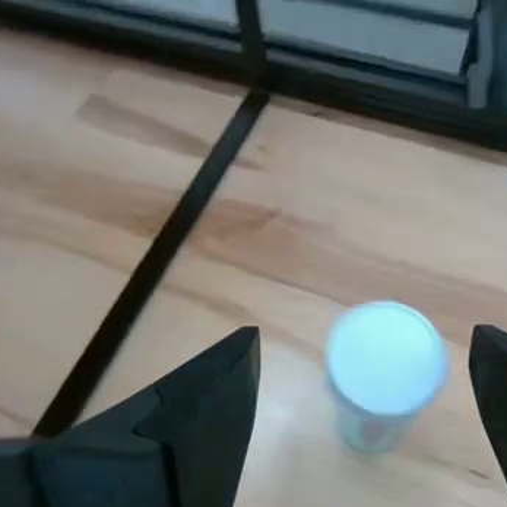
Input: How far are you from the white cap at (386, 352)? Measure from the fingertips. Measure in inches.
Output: ~0.4 in
